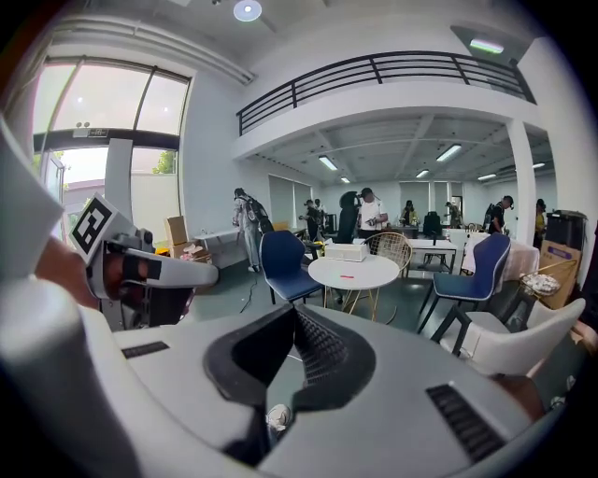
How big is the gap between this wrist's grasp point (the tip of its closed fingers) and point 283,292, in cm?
92.4

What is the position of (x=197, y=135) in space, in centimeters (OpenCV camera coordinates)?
(-199.3, -200.4, 206.2)

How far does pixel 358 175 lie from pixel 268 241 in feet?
17.617

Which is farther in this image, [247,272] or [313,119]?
[247,272]

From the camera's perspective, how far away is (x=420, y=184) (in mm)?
4178

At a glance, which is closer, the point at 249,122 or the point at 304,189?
the point at 249,122

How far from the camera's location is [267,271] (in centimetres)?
117.5

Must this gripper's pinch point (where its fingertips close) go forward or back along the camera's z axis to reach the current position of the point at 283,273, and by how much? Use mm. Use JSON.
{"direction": "forward", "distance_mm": 1164}

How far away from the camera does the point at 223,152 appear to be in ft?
8.680

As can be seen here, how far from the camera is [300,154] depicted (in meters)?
3.680

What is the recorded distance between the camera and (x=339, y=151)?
3.461 m

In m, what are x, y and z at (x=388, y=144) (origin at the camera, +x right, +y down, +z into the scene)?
(2.237, -2.328, 2.792)

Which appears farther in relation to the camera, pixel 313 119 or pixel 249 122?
pixel 249 122

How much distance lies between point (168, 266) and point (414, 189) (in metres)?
6.534

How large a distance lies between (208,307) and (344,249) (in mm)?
1608

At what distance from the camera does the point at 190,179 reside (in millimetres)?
2120

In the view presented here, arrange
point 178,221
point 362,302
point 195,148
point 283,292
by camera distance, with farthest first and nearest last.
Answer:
point 195,148 → point 178,221 → point 362,302 → point 283,292

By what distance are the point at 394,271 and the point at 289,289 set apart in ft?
2.293

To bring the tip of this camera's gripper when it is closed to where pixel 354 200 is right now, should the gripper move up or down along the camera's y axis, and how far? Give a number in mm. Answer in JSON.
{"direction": "up", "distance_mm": 418}

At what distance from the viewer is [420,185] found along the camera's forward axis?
4190mm

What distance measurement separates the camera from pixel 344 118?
1.651 m

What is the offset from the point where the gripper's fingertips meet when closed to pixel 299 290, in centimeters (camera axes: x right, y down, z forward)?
(1.3, 33.0, 86.0)

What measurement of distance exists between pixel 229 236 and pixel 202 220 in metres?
0.633

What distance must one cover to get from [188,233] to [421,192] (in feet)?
23.593

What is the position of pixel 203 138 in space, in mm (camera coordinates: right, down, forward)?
(-1928, -1996, 2176)

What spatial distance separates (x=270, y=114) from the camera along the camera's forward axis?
2.354 m

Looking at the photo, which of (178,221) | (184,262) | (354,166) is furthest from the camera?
(354,166)
